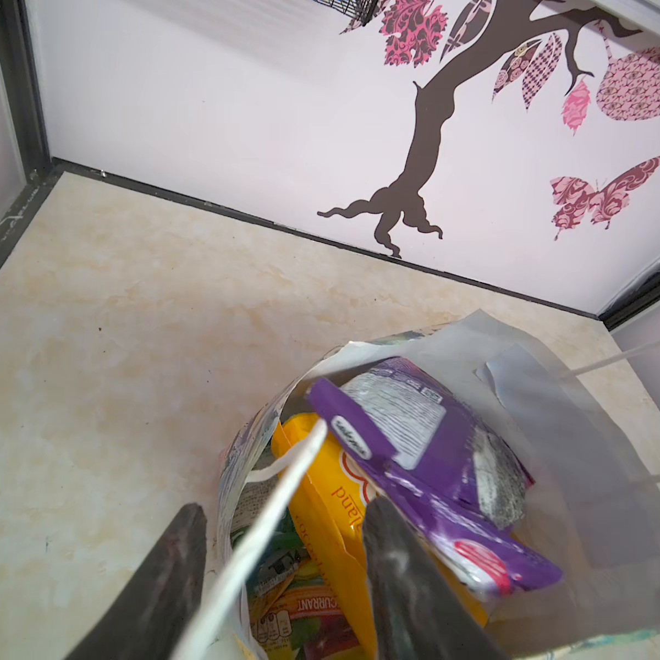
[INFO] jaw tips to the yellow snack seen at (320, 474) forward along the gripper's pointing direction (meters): 0.082
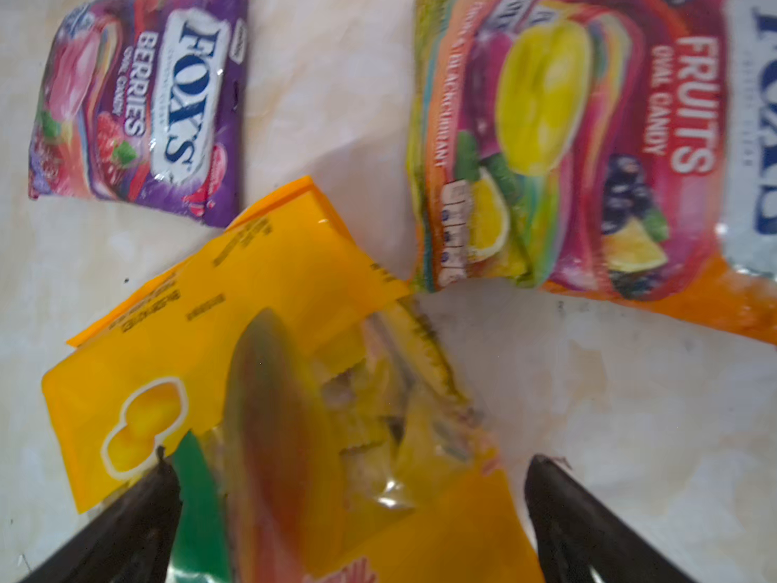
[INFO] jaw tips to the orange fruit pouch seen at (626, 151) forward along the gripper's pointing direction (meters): 0.058
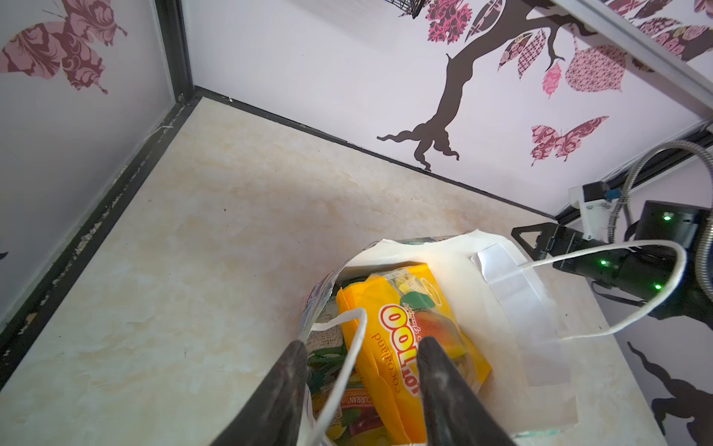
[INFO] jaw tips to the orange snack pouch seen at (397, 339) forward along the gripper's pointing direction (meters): 0.083
